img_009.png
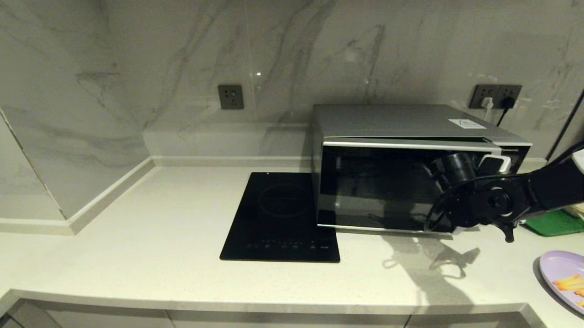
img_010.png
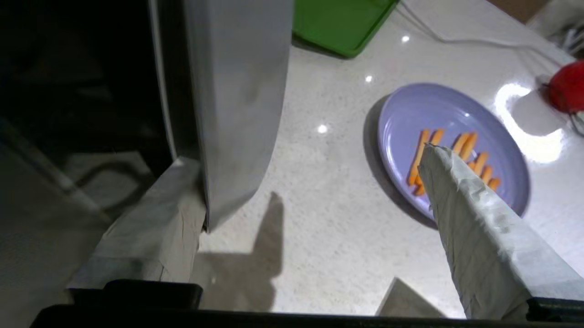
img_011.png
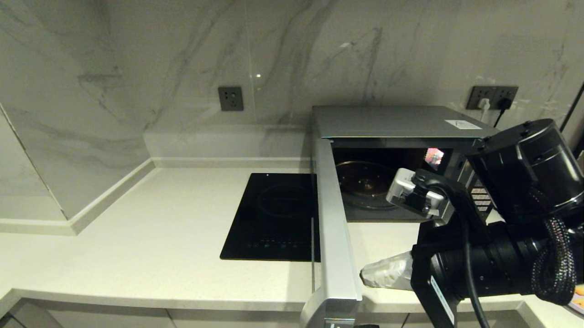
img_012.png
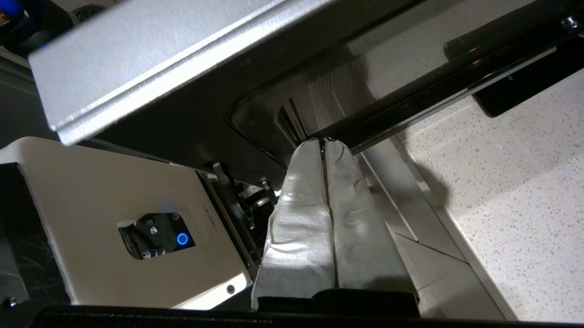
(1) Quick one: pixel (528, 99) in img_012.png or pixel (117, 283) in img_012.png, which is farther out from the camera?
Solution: Pixel (528, 99) in img_012.png
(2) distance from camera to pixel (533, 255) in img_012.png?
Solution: 29.3 centimetres
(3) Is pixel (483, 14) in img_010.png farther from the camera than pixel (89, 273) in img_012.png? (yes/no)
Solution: Yes
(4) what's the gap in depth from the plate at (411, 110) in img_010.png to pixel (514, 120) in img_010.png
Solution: 6.8 centimetres
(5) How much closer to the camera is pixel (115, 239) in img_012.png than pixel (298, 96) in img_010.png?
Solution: 13.2 centimetres
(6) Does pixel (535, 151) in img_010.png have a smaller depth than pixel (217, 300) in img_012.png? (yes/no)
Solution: No
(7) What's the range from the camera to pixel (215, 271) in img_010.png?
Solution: 23.2 centimetres
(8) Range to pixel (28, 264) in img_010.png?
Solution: 20.0 centimetres
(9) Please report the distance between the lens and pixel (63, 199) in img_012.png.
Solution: 17.8 centimetres
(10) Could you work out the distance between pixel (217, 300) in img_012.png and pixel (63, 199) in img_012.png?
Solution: 23.5 centimetres
